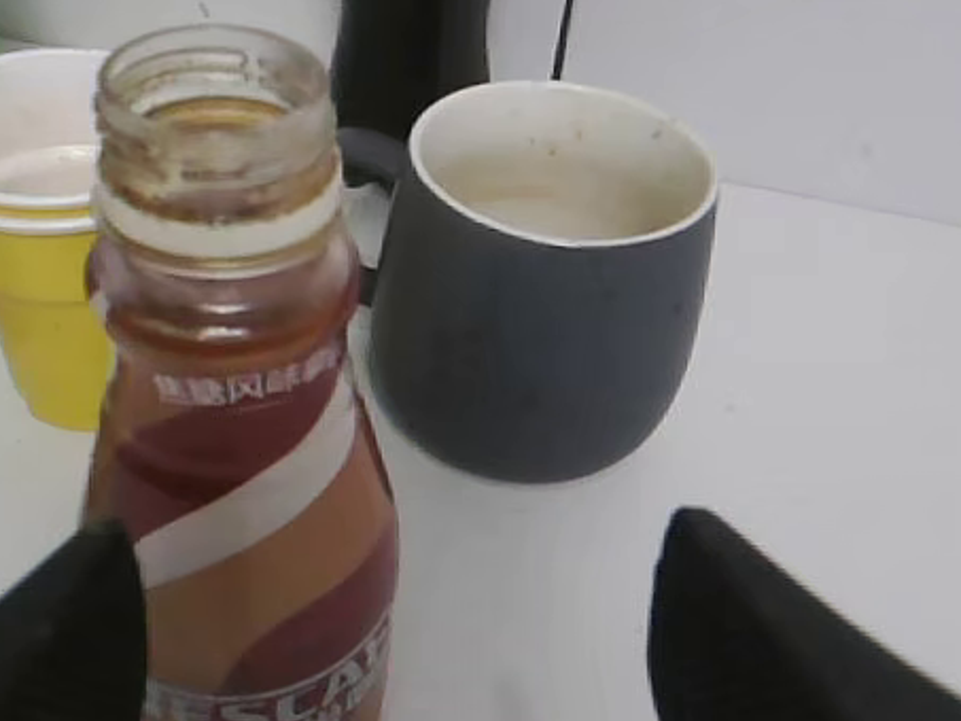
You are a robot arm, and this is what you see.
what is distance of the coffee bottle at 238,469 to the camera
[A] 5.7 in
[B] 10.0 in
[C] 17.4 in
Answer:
A
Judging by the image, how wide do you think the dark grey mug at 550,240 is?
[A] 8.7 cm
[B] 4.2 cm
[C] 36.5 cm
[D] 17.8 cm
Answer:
A
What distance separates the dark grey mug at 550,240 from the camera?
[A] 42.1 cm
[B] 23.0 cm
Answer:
B
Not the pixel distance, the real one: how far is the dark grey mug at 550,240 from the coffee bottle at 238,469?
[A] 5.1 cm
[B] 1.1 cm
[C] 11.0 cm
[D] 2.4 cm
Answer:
C
